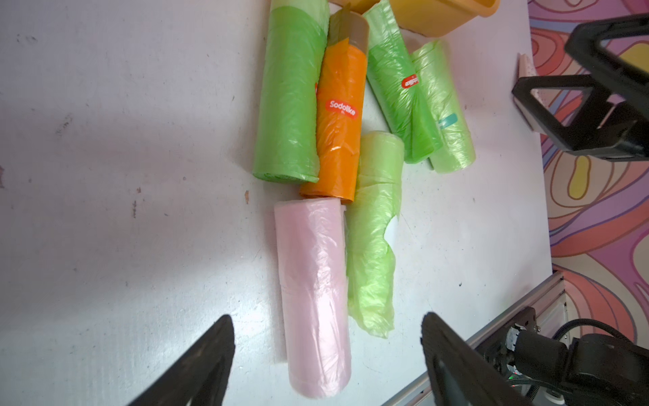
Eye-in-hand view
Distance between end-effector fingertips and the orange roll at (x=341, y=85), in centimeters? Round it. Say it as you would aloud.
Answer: sixteen centimetres
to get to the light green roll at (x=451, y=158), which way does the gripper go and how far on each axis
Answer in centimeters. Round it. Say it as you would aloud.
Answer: right fifteen centimetres, up one centimetre, forward nineteen centimetres
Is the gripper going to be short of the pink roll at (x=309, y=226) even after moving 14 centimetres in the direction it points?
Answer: no
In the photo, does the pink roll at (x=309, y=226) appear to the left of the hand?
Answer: yes
